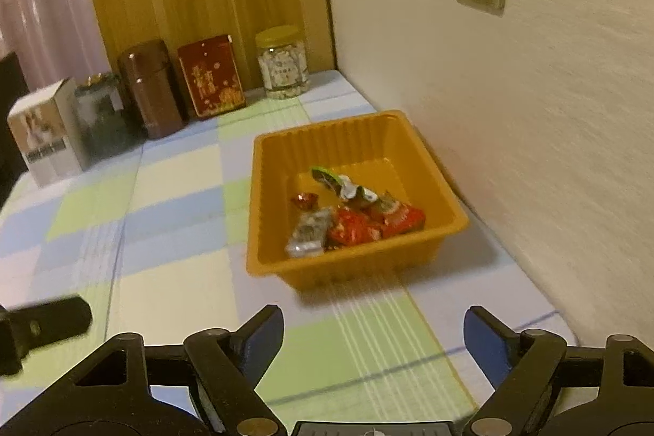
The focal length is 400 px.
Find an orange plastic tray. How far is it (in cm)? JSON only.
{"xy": [379, 150], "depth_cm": 57.6}
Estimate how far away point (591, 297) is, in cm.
30.7
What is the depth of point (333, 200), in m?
0.52
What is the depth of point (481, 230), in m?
0.45
